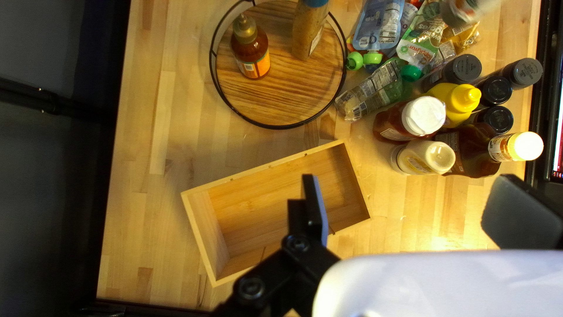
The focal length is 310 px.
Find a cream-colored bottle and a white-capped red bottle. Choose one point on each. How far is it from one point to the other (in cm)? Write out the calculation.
Cream-colored bottle: pixel (425, 158), depth ≈ 43.4 cm
White-capped red bottle: pixel (420, 117), depth ≈ 42.2 cm
Offset across the image ≈ 5.7 cm
Depth offset = 43.4 − 42.2 = 1.2 cm
Straight-line distance = √(offset across the image² + depth offset²) = √(5.7² + 1.2²) = 5.8 cm
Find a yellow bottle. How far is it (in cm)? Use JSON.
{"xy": [451, 103], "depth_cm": 43.8}
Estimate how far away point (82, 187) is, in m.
0.722
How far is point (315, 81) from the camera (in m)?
0.550
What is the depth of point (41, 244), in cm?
61.9
